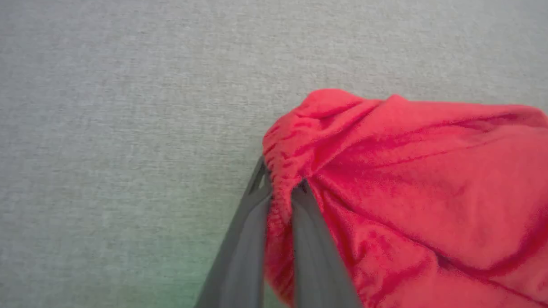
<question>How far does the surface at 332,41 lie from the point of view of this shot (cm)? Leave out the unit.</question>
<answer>16.0</answer>
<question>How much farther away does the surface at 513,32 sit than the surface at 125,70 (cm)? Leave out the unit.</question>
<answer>5.9</answer>
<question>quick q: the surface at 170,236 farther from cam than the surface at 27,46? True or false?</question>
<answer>False</answer>
